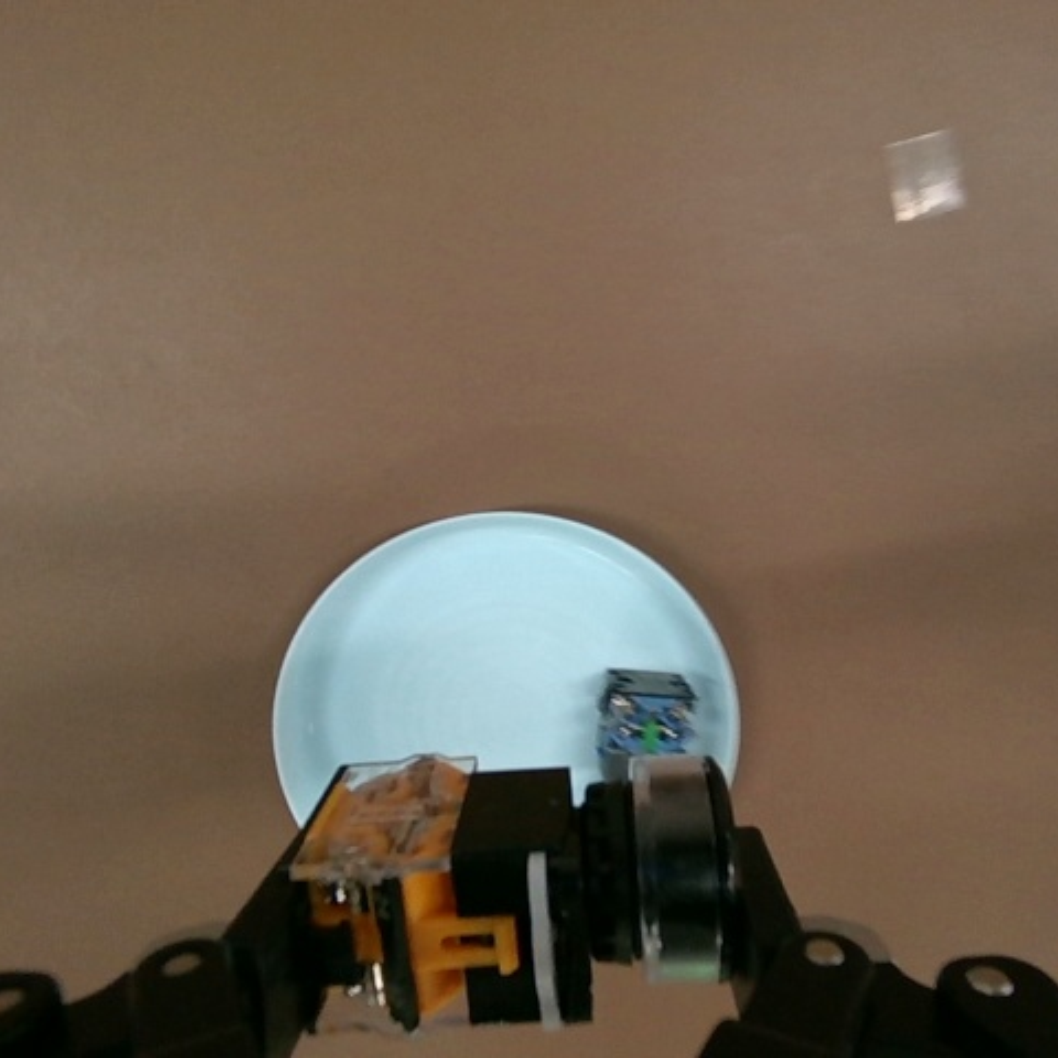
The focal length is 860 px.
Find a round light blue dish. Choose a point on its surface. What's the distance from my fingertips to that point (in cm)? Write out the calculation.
Where the fingertips would meet: at (533, 861), depth ~ 16.4 cm
Round light blue dish: at (470, 638), depth ~ 35.0 cm
Ahead = object depth - fingertip depth = 35.0 - 16.4 = 18.6 cm
Right of the fingertips ~ -3.7 cm
Down from the fingertips ~ -2.2 cm
Distance = sqrt(ahead**2 + right**2 + down**2) = sqrt(18.6**2 + (-3.7)**2 + (-2.2)**2) = 19.1 cm
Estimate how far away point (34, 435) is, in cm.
32.6
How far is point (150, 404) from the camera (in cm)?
32.6
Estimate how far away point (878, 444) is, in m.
0.344
